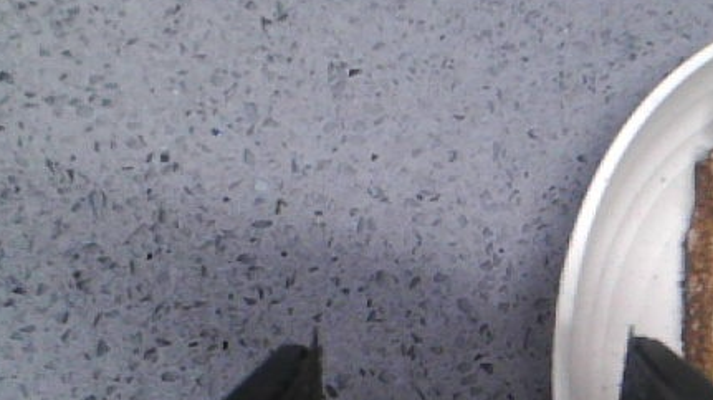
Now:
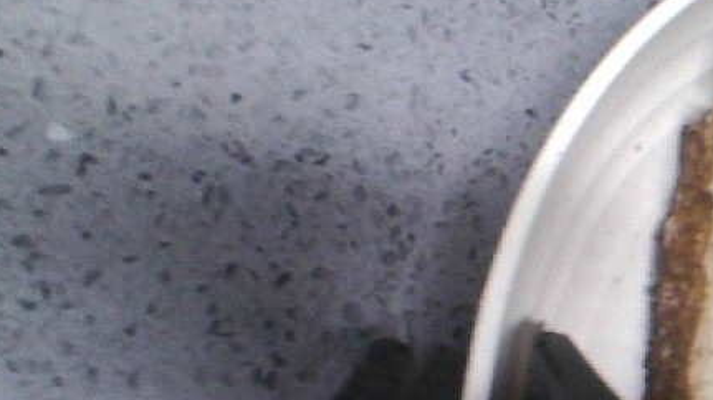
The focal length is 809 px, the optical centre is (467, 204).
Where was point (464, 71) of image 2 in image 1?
[530, 131]
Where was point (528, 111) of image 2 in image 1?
[579, 157]
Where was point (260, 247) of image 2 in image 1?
[398, 259]
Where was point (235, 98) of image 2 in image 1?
[374, 157]
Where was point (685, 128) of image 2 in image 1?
[697, 164]
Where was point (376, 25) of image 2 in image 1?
[466, 102]
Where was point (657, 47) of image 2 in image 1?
[670, 105]
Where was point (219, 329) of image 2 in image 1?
[374, 317]
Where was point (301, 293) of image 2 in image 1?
[428, 291]
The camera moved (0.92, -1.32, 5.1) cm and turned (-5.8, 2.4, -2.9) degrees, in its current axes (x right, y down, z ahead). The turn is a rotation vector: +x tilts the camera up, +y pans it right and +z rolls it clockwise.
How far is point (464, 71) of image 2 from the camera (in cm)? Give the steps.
Same point in image 1: (530, 131)
Lens distortion: small
Corrected for the turn = (530, 131) rotated by (5.8, -2.4, 2.9) degrees = (502, 50)
Disparity in x = 502 - 464 = 38 px
Pixels from centre = 502 - 467 = 35 px
Depth = (focal length · move right - pixels from centre · move ahead) / disparity = (809 · 0.92 - 35 · 5.1) / 38 = (744.28 - 178.5) / 38 = 565.78 / 38 = 14.9 cm
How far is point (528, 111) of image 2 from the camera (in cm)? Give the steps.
Same point in image 1: (579, 157)
Lens distortion: small
Corrected for the turn = (579, 157) rotated by (5.8, -2.4, 2.9) degrees = (550, 79)
Disparity in y = 79 - 111 = -32 px
Pixels from centre = 79 - 204 = -125 px
Depth = (focal length · move down - pixels from centre · move ahead) / disparity = (809 · (-1.32) - (-125) · 5.1) / (-32) = (-1067.88 - (-637.5)) / (-32) = -430.38 / (-32) = 13.4 cm
